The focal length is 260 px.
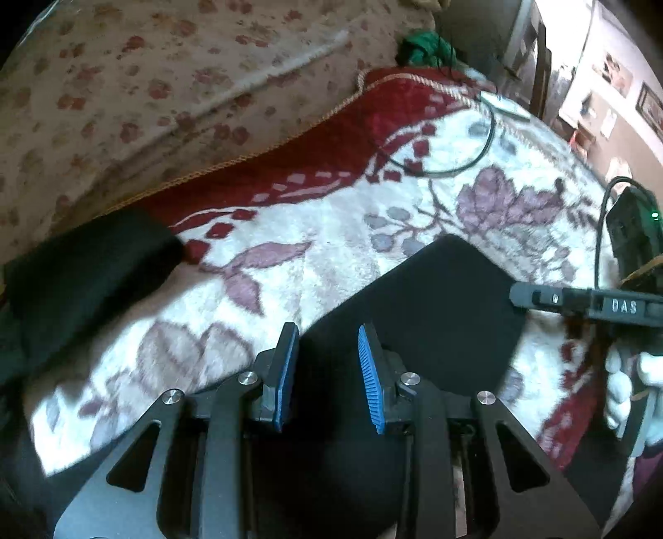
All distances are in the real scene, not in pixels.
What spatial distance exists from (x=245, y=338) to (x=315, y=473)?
82 mm

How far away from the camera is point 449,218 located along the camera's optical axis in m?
0.25

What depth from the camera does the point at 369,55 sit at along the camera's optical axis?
32.6 cm

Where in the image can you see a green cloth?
(427, 45)

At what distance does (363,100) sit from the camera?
0.31 meters

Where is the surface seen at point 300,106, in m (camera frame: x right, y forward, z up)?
(-0.040, 0.302, 0.229)

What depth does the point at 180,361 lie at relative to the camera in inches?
4.66

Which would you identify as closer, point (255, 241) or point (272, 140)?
point (255, 241)

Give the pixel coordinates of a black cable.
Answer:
[445, 173]

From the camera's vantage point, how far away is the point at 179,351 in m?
0.12

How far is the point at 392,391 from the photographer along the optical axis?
0.07 meters

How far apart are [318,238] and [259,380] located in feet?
0.44

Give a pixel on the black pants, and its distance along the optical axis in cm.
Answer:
(435, 314), 14.4 cm

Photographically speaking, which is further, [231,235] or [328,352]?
[231,235]

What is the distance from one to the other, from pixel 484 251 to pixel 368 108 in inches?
9.80

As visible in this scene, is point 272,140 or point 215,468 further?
point 272,140

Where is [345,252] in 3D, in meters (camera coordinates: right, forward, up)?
(0.013, 0.190, 0.014)

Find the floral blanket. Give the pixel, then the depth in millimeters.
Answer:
[323,265], 177 millimeters

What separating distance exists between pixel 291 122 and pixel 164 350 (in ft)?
1.03

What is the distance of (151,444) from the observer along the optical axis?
4.5cm

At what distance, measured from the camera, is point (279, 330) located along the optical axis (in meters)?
0.14
